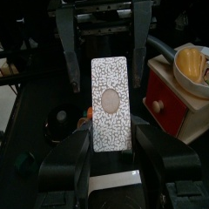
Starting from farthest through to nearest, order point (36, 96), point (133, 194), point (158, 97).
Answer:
1. point (36, 96)
2. point (158, 97)
3. point (133, 194)

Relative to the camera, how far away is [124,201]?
264 millimetres

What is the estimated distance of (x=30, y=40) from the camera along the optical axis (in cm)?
70.1

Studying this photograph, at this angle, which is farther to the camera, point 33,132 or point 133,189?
point 33,132

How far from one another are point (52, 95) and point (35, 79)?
120 mm

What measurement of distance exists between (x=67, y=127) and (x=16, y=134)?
0.518ft

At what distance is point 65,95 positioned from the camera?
501mm

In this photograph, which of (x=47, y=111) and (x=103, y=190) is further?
(x=47, y=111)

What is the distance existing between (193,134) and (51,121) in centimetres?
38.0

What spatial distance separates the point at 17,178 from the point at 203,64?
45.9 centimetres

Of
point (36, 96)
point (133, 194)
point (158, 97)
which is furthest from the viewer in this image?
point (36, 96)

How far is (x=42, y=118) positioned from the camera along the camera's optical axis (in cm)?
42.8

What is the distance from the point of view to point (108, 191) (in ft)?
0.904

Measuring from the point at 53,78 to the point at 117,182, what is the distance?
424 millimetres

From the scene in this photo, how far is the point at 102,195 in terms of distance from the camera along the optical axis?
0.272 m

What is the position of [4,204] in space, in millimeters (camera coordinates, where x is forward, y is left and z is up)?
(287, 212, -159)

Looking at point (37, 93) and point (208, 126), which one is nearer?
point (208, 126)

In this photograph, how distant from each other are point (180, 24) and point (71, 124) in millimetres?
735

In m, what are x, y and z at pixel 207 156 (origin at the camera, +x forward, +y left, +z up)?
(0.348, -0.266, -0.100)

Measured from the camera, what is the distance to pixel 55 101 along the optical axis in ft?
1.570

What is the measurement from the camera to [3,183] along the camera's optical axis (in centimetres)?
31.3

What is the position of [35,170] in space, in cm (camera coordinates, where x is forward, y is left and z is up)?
(32.6, 16.7, -11.9)

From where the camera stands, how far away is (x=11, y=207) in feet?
0.926
